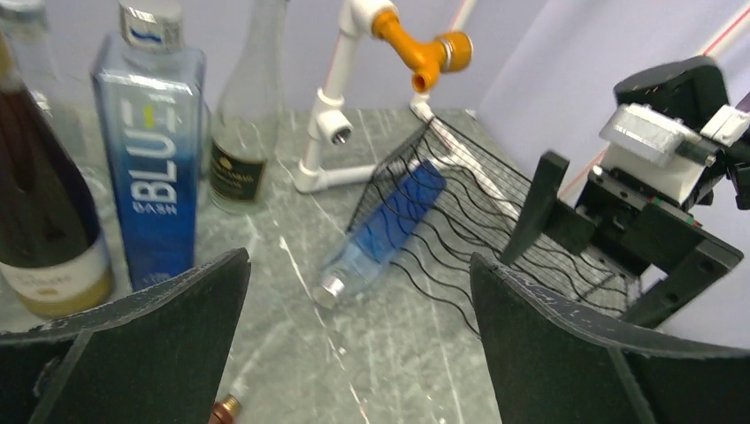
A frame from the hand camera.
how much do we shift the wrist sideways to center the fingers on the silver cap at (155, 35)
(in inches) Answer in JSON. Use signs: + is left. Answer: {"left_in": 4.8}
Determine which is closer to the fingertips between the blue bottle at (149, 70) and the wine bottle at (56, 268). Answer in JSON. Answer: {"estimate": "blue bottle"}
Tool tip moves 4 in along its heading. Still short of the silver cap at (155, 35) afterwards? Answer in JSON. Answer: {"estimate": true}
